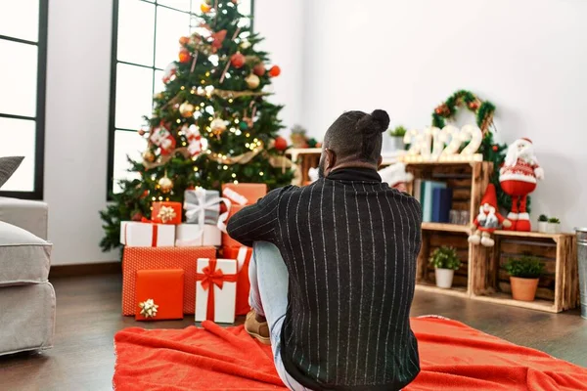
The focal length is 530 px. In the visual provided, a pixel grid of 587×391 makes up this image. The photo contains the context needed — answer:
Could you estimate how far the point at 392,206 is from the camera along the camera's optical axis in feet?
4.30

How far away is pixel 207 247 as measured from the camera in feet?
9.83

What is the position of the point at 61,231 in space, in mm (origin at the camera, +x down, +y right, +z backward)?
(271, -1764, -4000)

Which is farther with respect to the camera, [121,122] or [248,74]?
[121,122]

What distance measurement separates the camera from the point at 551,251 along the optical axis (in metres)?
3.91

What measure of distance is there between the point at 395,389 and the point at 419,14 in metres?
4.08

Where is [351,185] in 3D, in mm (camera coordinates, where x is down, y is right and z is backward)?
(-26, 145, -1315)

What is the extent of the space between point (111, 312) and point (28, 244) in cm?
96

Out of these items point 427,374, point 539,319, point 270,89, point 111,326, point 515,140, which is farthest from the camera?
point 270,89

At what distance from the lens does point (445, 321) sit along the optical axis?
116 inches

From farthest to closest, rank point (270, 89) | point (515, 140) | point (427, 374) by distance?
point (270, 89)
point (515, 140)
point (427, 374)

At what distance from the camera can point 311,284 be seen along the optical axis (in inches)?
49.8

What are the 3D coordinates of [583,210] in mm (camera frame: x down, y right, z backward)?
(107, 2053, -3730)

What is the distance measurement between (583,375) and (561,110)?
7.70 feet

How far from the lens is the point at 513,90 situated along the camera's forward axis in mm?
4086

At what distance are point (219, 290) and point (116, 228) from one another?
1460mm

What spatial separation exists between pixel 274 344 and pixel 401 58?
3.89 metres

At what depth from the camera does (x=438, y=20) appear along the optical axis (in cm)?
454

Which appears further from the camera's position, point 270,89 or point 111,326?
point 270,89

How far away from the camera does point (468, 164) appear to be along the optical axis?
427cm

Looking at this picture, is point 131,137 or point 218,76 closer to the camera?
point 218,76

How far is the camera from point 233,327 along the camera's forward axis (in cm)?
258

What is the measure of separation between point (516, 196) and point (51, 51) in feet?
11.9
